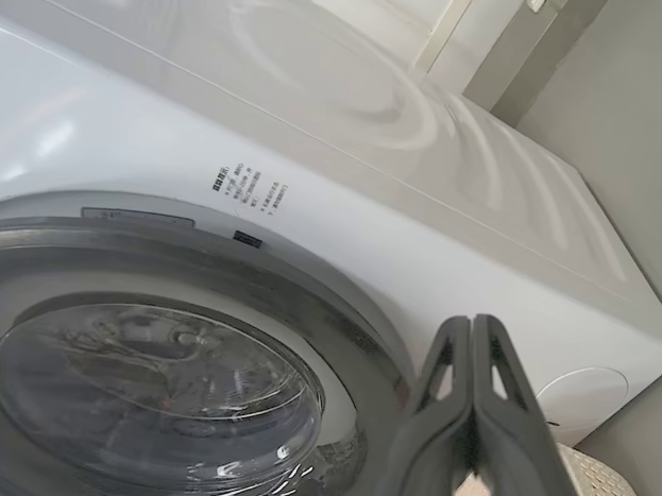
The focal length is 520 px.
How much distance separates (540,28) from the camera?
1033 mm

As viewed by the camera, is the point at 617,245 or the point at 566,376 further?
the point at 617,245

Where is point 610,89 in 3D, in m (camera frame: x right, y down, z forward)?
(0.466, -0.272, 0.827)

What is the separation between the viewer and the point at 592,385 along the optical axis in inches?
18.49

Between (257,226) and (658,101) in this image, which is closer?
(257,226)

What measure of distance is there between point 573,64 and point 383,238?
82.7 cm

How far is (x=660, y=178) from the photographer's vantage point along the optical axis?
0.627 metres

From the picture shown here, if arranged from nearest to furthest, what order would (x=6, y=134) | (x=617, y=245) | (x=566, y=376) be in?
(x=6, y=134), (x=566, y=376), (x=617, y=245)

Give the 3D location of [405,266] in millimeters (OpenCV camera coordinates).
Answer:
(57, 15, 411)

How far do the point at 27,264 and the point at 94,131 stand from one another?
4.06 inches

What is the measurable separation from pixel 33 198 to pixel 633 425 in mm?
580

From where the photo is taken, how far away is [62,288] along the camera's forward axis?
1.364 ft

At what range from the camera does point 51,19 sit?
37.5 centimetres

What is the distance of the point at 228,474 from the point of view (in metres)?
0.543

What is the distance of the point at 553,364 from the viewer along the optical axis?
1.503 feet

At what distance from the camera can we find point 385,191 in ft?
1.354

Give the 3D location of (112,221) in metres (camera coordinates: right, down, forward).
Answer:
(-0.141, -0.016, 0.389)

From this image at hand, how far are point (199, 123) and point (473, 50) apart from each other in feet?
3.308

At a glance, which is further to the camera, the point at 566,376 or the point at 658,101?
the point at 658,101

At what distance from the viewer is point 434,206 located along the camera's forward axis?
0.436 m

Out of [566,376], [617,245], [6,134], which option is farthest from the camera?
[617,245]

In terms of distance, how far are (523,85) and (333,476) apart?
888 millimetres

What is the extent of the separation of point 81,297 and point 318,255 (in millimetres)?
170
